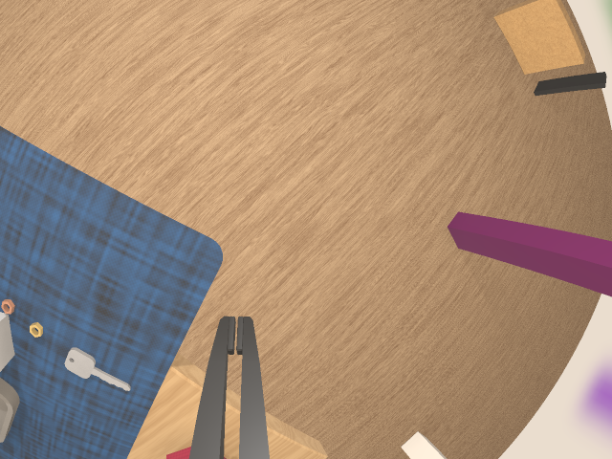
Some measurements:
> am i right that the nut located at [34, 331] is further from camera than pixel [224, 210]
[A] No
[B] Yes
A
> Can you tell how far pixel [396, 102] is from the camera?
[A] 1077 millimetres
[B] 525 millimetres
A
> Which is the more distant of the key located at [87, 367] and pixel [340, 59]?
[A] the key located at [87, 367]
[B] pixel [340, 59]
B
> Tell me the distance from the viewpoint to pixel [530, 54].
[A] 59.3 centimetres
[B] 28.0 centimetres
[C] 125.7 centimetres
C
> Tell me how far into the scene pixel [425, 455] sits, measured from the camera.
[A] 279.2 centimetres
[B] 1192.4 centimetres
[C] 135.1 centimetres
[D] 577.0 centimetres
C
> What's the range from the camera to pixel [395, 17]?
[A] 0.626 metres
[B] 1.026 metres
B
